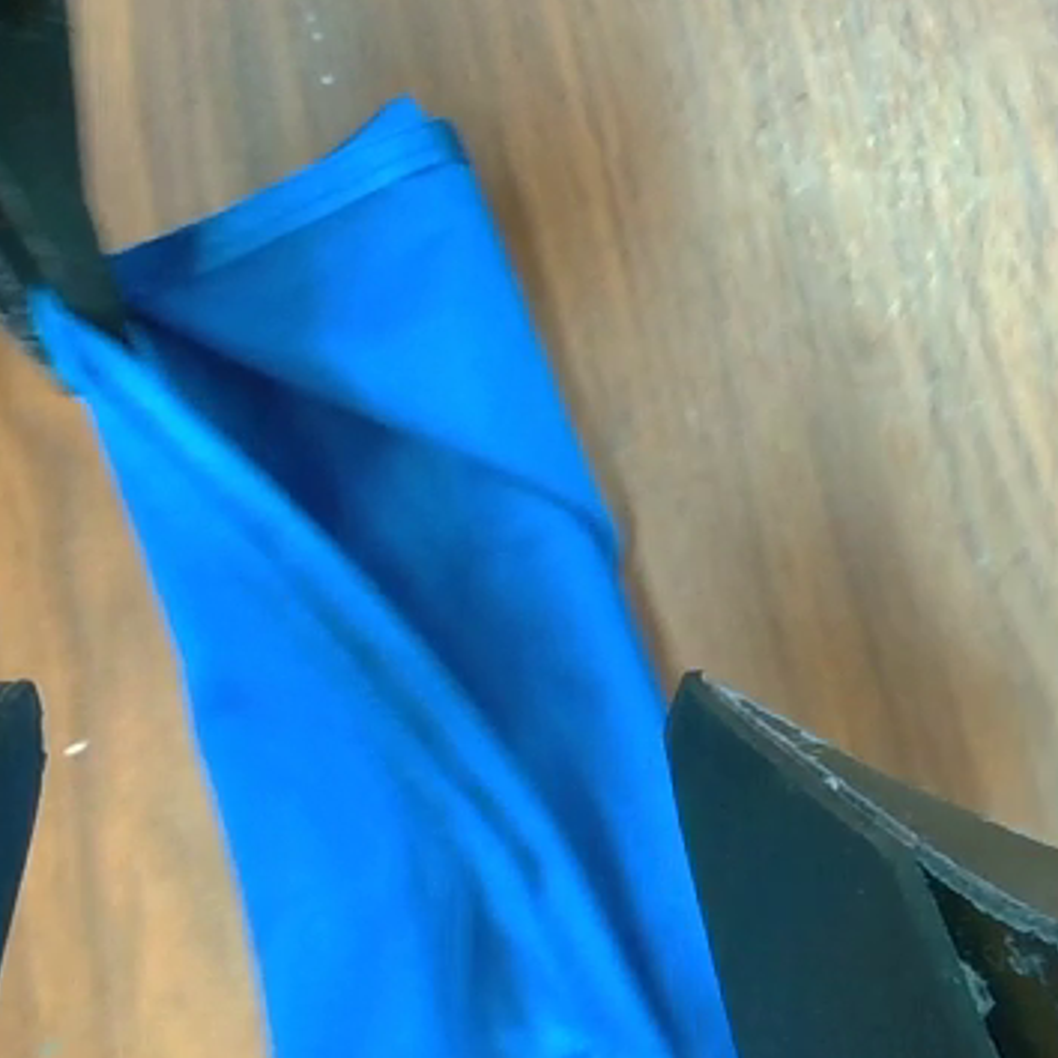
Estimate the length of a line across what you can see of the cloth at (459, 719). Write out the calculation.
Physical span: about 8.6 cm
Edges: (217, 791), (647, 664)
Span in pixels = sqrt((647 - 217)^2 + (791 - 664)^2) = 448 px
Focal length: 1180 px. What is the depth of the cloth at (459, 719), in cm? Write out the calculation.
Depth = focal length * physical span / span in pixels = 1180 * 8.6 / 448 = 22.7 cm
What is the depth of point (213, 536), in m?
0.213
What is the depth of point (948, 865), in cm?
8.8
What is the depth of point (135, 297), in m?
0.224
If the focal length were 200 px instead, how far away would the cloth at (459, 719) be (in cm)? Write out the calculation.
Depth = focal length * physical span / span in pixels = 200 * 8.6 / 448 = 3.8 cm
